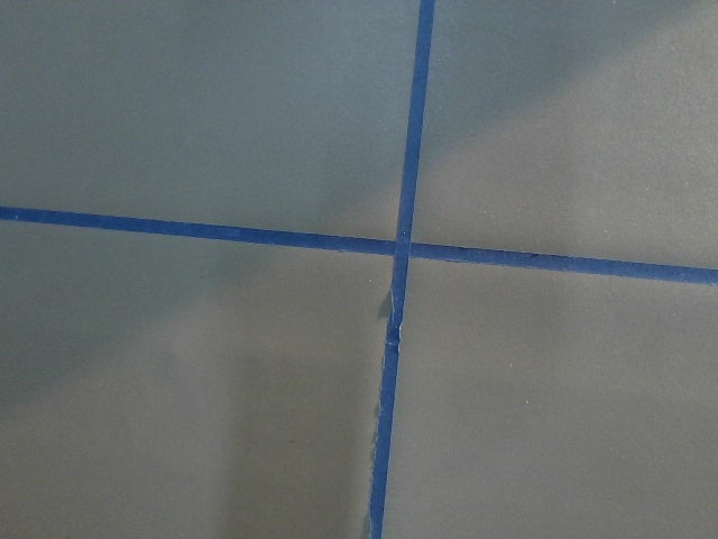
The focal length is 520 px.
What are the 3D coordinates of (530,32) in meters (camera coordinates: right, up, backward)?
(0.118, 0.164, -0.361)

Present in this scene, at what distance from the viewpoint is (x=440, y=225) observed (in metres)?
0.36

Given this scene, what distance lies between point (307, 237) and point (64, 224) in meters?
0.18

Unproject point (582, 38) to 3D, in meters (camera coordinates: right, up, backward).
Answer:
(0.154, 0.158, -0.358)

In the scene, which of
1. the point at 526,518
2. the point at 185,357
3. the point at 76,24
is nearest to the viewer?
the point at 526,518

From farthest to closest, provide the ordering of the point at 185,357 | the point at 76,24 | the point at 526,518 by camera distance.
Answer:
the point at 76,24, the point at 185,357, the point at 526,518

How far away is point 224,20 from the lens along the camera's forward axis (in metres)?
0.38

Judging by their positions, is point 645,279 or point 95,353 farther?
point 95,353

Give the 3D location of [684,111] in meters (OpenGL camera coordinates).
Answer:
(0.219, 0.105, -0.349)

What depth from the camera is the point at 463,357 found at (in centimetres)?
35.1

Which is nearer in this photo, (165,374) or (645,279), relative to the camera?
(645,279)

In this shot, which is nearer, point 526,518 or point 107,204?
point 526,518

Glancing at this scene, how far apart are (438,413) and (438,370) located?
0.096ft

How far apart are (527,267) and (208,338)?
0.23 metres

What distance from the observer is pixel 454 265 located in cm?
35.6

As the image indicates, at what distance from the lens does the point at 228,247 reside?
0.37 metres

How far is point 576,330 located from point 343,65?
24.4 cm

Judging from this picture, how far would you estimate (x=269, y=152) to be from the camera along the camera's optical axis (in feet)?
1.22

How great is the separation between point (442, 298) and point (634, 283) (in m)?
0.13

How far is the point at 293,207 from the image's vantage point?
1.209 ft

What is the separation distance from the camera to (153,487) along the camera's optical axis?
0.36m

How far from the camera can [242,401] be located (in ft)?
1.19

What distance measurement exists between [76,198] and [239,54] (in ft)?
0.53
